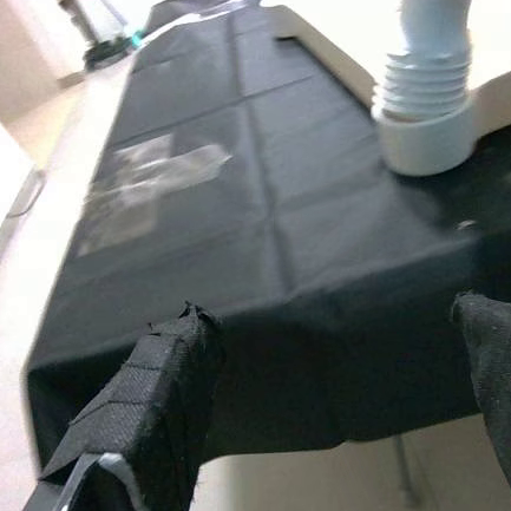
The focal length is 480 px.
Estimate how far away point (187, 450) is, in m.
0.08
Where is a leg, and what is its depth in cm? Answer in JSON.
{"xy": [427, 95], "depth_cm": 25.4}
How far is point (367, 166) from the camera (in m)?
0.32
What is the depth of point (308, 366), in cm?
26.6
